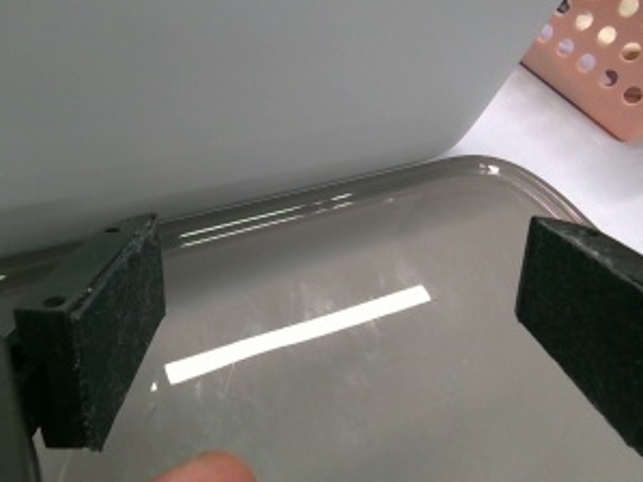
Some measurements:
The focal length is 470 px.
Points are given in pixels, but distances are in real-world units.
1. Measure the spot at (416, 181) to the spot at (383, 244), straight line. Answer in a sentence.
A straight line from the spot at (416, 181) to the spot at (383, 244) would be 4 centimetres long.
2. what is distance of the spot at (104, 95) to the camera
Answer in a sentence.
The spot at (104, 95) lies at roughly 9 centimetres from the camera.
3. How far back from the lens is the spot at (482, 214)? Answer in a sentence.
The range from the camera to the spot at (482, 214) is 19 centimetres.
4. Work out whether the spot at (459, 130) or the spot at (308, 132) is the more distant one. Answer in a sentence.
Of the spot at (459, 130) and the spot at (308, 132), the more remote from the camera is the spot at (459, 130).
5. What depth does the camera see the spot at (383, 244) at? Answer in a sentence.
Relative to the camera, the spot at (383, 244) sits at a depth of 16 centimetres.
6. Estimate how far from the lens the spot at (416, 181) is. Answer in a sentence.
Along the camera's viewing axis, the spot at (416, 181) is 19 centimetres out.
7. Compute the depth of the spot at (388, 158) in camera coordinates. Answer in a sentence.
The image puts the spot at (388, 158) at a depth of 18 centimetres.
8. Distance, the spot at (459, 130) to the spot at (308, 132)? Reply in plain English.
Straight-line distance, the spot at (459, 130) to the spot at (308, 132): 8 centimetres.
